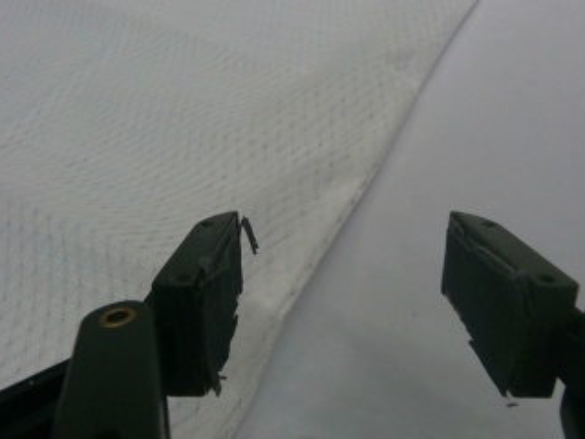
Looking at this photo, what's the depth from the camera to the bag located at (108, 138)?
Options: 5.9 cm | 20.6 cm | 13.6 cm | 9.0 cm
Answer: 20.6 cm
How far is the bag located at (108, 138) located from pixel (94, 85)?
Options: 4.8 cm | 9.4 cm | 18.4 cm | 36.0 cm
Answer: 4.8 cm
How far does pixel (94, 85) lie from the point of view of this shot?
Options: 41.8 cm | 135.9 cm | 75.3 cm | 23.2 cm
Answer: 23.2 cm
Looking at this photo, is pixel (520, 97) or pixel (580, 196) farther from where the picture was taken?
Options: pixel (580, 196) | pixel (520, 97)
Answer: pixel (520, 97)
